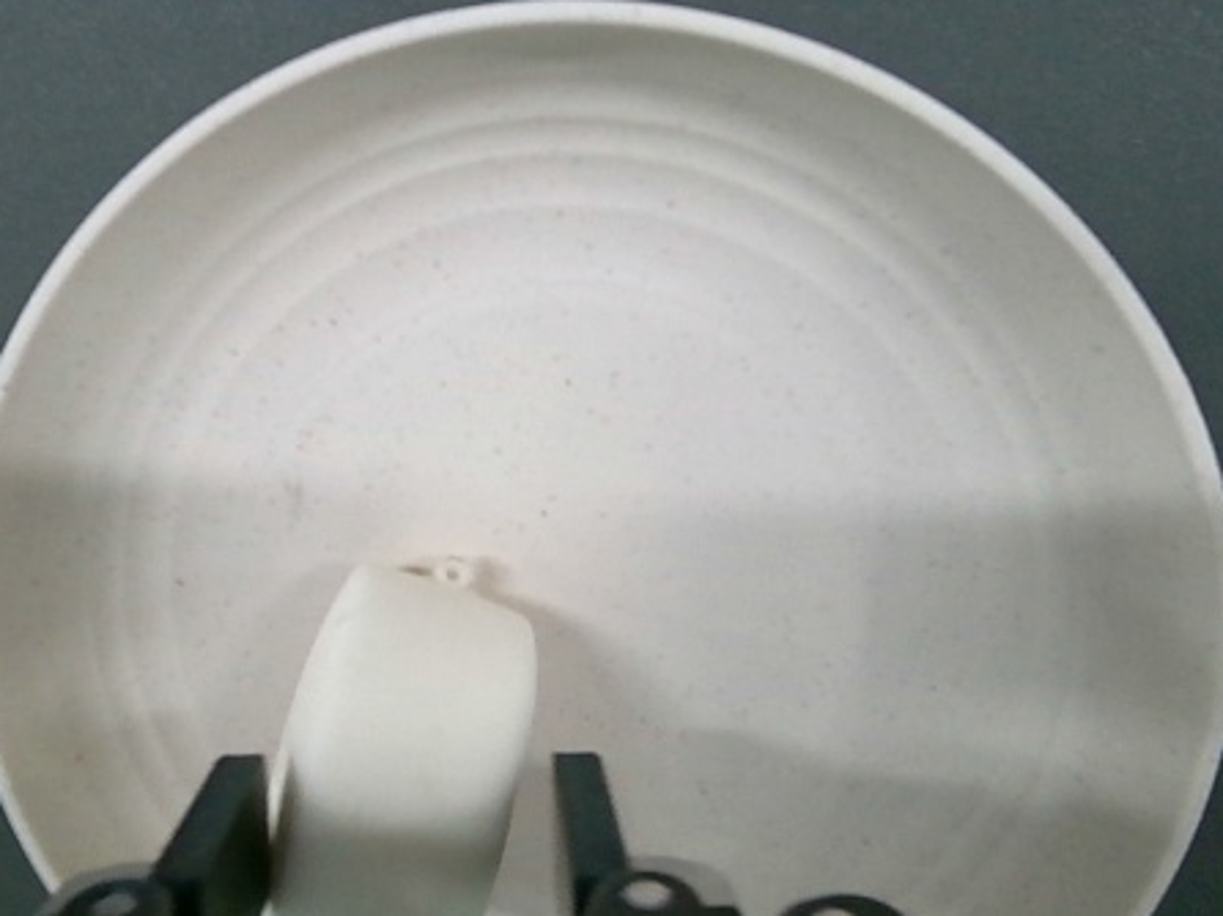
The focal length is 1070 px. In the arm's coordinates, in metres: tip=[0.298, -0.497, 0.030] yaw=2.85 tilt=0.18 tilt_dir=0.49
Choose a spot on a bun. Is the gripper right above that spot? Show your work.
Bun: pixel (407, 782)
Where the gripper would land: (410, 857)
Gap right in the image ≈ 0.002 m
Gap up in the image ≈ 0.020 m
Image right, in the arm's axes = (cos(yaw), sin(yaw)) = (cos(2.85), sin(2.85)) = (-0.958, 0.287)
Image up, in the arm's axes = (-sin(yaw), cos(yaw)) = (-0.287, -0.958)
Move = gap right × image right + gap up × image up = 0.002 × (-0.958, 0.287) + 0.020 × (-0.287, -0.958) = (-0.008, -0.019) m
New position = tip + move = (0.298, -0.497) + (-0.008, -0.019) = (0.290, -0.516) m
Distance to move = √((-0.008)² + (-0.019)²) = 0.021 m
Lined up (within 0.02 m)? 0.021 ≥ 0.02, so no
